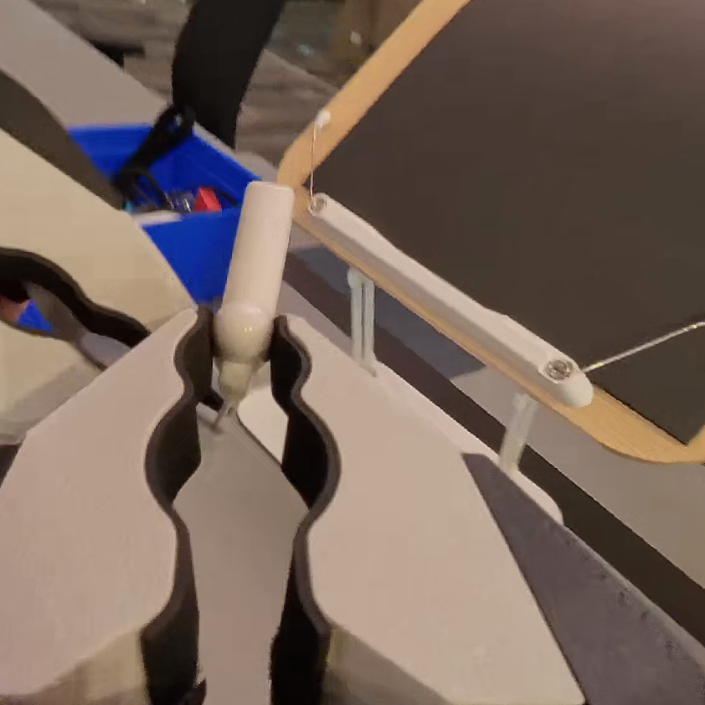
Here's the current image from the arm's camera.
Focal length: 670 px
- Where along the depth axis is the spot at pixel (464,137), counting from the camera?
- roughly 45.2 cm
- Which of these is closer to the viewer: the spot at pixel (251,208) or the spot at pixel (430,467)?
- the spot at pixel (430,467)
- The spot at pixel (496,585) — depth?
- roughly 7.8 cm
